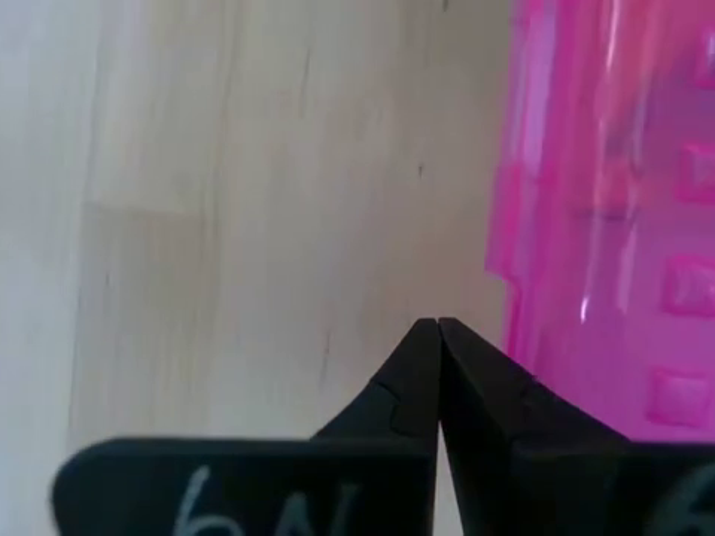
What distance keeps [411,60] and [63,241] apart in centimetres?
12.2

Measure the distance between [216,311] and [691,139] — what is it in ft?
0.455

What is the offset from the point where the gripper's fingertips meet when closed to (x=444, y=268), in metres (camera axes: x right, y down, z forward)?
(0.008, -0.018, 0.027)

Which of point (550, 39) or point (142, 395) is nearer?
point (550, 39)

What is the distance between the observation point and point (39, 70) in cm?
15.6

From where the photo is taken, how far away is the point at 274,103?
143 mm

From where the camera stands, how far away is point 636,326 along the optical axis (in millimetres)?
121

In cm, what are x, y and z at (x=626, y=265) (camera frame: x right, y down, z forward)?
(7.0, -0.1, 12.1)

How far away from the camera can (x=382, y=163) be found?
0.139 m

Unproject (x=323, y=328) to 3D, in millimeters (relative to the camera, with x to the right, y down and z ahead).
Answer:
(-10, 18, 141)

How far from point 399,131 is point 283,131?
34 mm

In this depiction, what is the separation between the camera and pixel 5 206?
0.160 metres

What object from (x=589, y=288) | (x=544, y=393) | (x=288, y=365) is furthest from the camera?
(x=288, y=365)

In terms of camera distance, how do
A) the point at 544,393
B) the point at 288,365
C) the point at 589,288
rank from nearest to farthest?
1. the point at 544,393
2. the point at 589,288
3. the point at 288,365

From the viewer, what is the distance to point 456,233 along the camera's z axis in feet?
0.443

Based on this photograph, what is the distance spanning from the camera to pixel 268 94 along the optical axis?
144 millimetres

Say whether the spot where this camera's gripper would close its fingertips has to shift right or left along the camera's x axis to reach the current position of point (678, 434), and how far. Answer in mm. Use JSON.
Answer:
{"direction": "right", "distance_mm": 66}

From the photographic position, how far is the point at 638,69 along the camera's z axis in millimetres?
117

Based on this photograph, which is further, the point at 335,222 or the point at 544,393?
the point at 335,222

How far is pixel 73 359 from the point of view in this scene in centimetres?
15.8

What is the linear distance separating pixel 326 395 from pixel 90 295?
0.082 meters

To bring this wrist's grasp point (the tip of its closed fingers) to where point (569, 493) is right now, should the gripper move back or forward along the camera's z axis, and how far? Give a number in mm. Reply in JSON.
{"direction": "back", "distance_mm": 65}

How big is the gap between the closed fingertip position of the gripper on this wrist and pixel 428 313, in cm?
3.0

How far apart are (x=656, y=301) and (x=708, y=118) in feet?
0.157

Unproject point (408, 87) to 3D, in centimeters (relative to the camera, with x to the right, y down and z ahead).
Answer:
(1.5, -5.2, 13.7)

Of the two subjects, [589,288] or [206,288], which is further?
[206,288]

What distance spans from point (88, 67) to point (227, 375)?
105mm
